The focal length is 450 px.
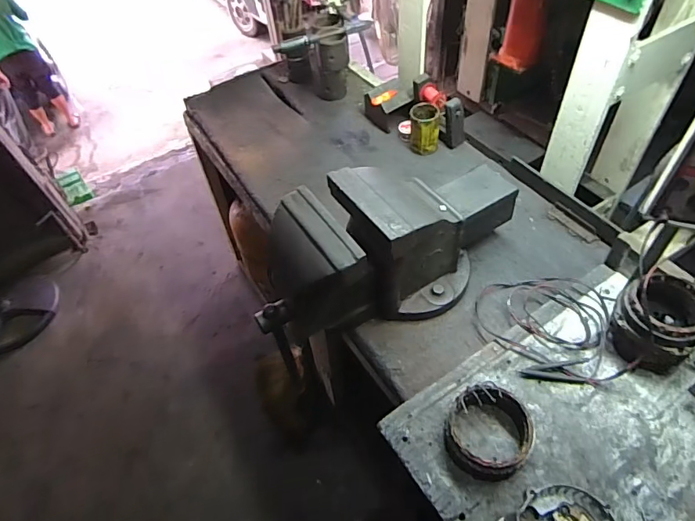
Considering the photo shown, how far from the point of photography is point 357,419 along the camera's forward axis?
1513 millimetres

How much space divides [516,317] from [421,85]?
2.279 ft

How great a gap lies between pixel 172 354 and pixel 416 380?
1.32m

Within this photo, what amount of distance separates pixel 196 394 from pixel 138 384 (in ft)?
0.76

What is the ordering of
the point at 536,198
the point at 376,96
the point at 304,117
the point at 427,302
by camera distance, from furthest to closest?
1. the point at 304,117
2. the point at 376,96
3. the point at 536,198
4. the point at 427,302

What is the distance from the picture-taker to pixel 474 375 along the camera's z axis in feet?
2.63

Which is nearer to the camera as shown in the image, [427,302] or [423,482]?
[423,482]

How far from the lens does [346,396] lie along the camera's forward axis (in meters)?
1.52

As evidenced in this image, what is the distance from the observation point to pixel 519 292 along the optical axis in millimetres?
906

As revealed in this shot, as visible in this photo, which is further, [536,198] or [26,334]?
[26,334]

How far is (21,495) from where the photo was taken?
1.56 meters

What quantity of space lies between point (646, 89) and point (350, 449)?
1375 mm

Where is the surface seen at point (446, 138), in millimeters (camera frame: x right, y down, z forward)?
(273, -336, 1234)

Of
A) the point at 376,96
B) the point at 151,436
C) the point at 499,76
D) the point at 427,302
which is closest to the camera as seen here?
the point at 427,302

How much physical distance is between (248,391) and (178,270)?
2.488 ft

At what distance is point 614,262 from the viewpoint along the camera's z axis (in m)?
0.93

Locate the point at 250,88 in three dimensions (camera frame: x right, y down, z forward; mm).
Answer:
(-330, -589, 1566)

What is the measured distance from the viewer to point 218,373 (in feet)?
5.82

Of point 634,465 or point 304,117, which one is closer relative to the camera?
point 634,465

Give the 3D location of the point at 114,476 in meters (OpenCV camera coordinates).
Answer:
(-0.783, 0.727, 1.555)

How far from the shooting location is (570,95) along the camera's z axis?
3.419 ft

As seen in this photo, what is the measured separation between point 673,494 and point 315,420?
110.0 centimetres

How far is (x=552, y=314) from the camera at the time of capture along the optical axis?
2.849 ft
